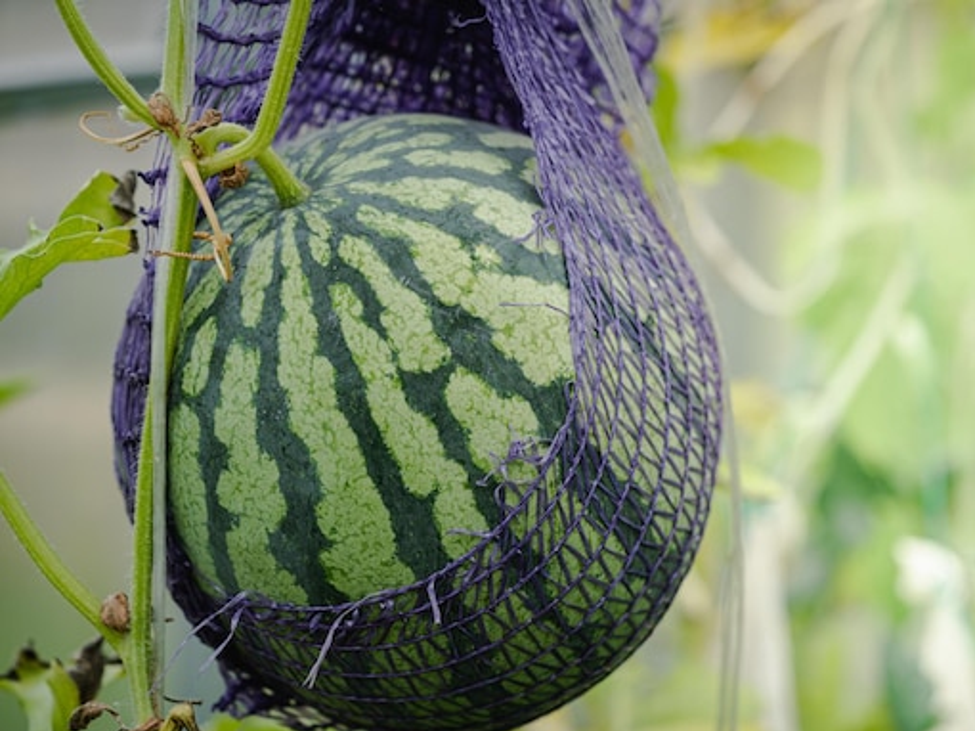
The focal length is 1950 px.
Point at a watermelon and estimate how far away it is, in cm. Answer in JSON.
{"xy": [404, 448], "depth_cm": 69.1}
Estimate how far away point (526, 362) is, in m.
0.706
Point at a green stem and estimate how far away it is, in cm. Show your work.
Position in the image: (264, 159)
Endpoints: (205, 131), (306, 196)
Span in pixels = √((306 − 205)² + (196 − 131)²) = 120 px
True span ≈ 4.5 cm
Distance from the camera = focal length × true span ÷ span in pixels = 1950 × 4.5 ÷ 120 = 73.1 cm
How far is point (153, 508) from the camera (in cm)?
70.7
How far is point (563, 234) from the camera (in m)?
0.730
